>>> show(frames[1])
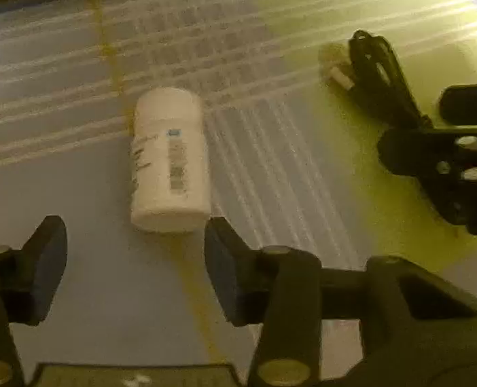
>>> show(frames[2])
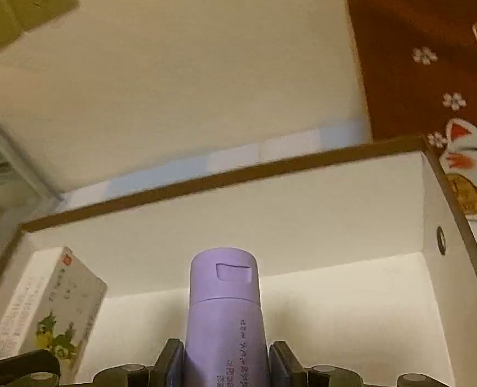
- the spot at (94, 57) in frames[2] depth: 47.6 centimetres
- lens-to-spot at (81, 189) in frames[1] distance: 18.4 centimetres
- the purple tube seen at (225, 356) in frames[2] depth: 12.1 centimetres
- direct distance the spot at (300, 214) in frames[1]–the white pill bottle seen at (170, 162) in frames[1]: 6.2 centimetres
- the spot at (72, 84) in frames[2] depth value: 49.9 centimetres
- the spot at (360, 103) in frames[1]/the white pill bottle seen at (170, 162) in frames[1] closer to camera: The white pill bottle seen at (170, 162) in frames[1]
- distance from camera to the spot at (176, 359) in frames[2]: 11.6 centimetres
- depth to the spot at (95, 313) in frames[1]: 17.0 centimetres
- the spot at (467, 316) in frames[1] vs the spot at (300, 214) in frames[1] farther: The spot at (300, 214) in frames[1]
